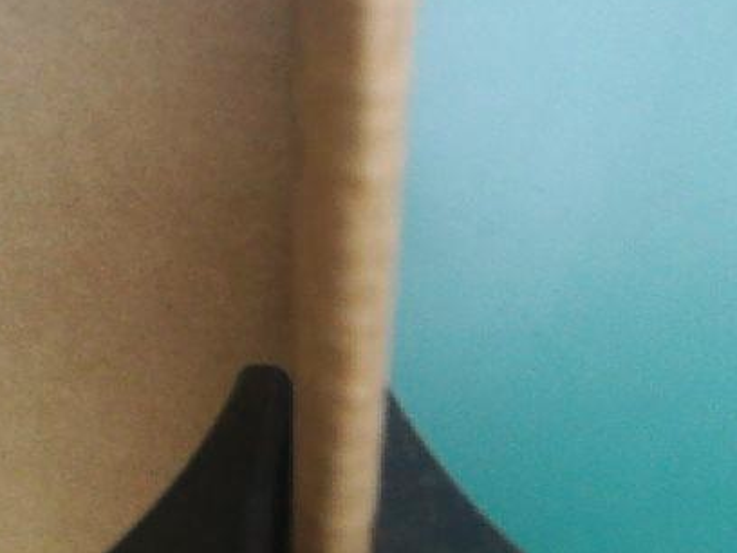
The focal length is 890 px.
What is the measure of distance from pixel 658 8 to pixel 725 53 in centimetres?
1.9

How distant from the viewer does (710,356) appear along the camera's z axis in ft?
0.745

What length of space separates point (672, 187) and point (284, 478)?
149 mm

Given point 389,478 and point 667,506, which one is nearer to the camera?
point 389,478

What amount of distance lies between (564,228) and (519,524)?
2.93 inches

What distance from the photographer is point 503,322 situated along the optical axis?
0.214 m

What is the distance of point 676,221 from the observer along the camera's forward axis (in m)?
0.216

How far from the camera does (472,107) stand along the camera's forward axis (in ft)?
0.652

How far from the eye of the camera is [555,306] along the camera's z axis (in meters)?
0.216

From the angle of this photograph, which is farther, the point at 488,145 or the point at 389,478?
the point at 488,145

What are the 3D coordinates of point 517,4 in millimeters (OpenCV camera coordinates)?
(33, -60, 194)

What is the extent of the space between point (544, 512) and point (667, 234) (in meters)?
0.074

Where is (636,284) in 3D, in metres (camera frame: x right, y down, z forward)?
(0.063, 0.002, 0.218)

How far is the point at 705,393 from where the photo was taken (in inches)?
9.04

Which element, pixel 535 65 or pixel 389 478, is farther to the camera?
pixel 535 65

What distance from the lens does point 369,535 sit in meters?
0.081

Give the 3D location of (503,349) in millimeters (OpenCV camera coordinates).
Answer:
(32, 17, 216)

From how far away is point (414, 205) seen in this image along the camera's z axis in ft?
0.663

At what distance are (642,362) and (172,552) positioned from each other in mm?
169

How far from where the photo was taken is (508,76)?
0.198m

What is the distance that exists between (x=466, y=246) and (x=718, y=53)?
71 millimetres
